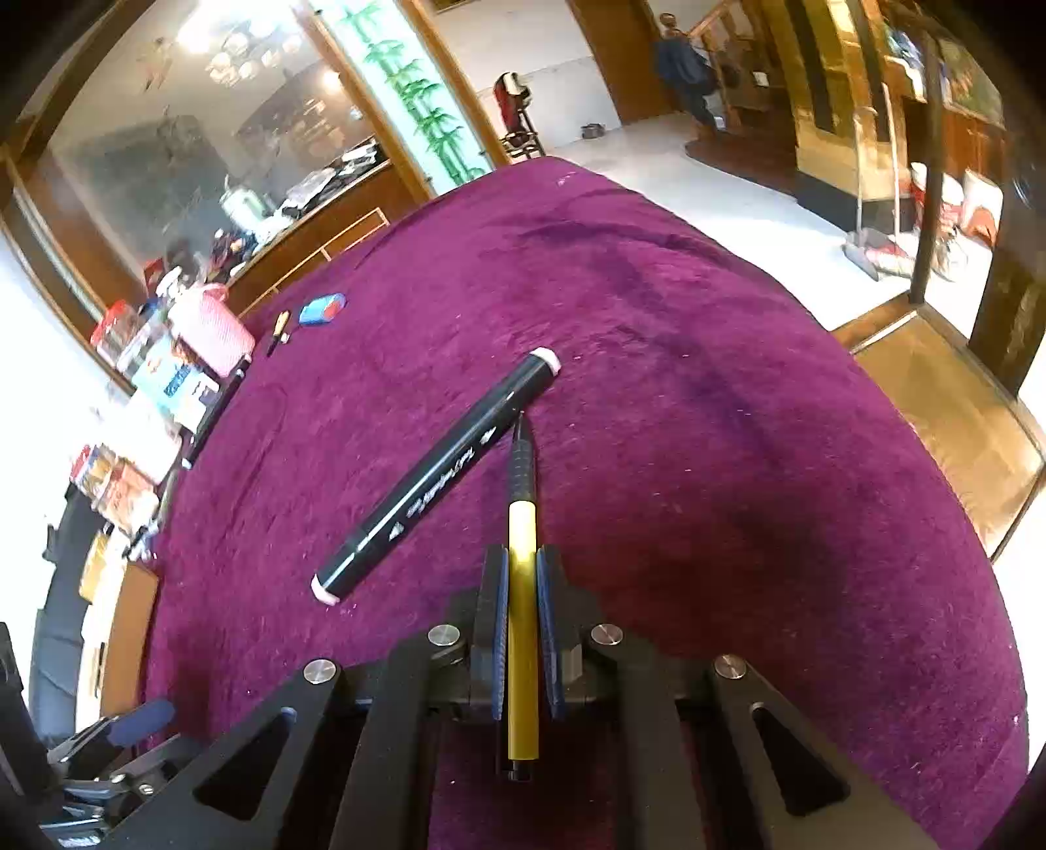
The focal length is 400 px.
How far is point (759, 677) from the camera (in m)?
0.061
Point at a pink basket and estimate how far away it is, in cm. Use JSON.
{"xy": [213, 327], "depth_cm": 42.3}
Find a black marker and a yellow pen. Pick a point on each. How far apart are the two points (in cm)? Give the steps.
Black marker: at (438, 478), depth ≈ 15.9 cm
Yellow pen: at (523, 589), depth ≈ 11.3 cm
Offset across the image ≈ 4.4 cm
Depth offset = 15.9 - 11.3 = 4.6 cm
Straight-line distance = sqrt(offset across the image^2 + depth offset^2) = sqrt(4.4^2 + 4.6^2) = 6.4 cm
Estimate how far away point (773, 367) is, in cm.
12.7
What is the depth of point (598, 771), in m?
0.083
